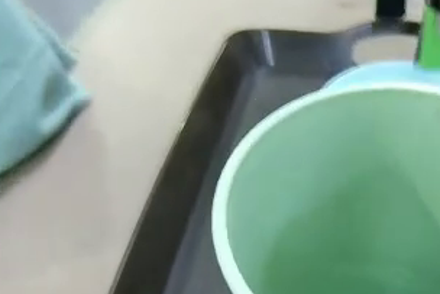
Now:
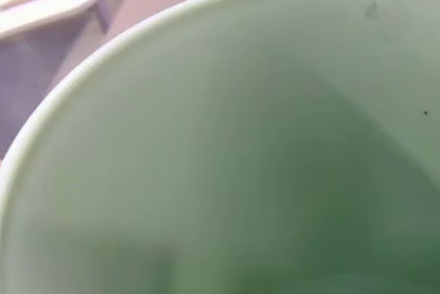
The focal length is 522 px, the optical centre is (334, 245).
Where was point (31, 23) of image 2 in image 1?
out of view
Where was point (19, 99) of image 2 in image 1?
out of view
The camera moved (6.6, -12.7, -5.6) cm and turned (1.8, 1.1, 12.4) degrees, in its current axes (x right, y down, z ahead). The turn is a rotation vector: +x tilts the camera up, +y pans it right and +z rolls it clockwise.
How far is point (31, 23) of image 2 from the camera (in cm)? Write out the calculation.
In image 1: out of view, so can't triangulate
Depth by eye ≈ 91.7 cm
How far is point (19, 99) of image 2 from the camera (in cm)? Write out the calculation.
In image 1: out of view, so can't triangulate
Depth by eye ≈ 237.3 cm
